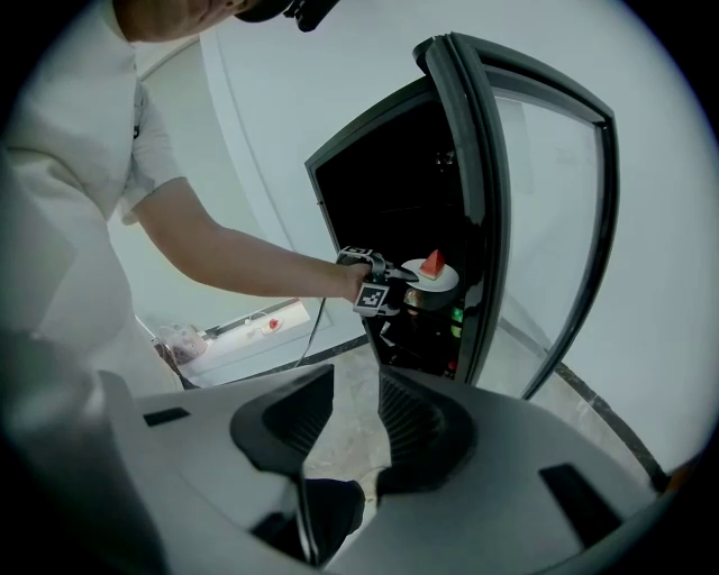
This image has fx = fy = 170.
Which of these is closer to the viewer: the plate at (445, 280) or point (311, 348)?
The plate at (445, 280).

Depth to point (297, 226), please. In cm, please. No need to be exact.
74 centimetres.

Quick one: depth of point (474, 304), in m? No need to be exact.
0.17 metres.

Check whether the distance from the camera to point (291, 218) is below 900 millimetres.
Yep.

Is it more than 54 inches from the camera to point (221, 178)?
Nope.

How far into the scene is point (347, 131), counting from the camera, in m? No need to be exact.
0.22 metres.

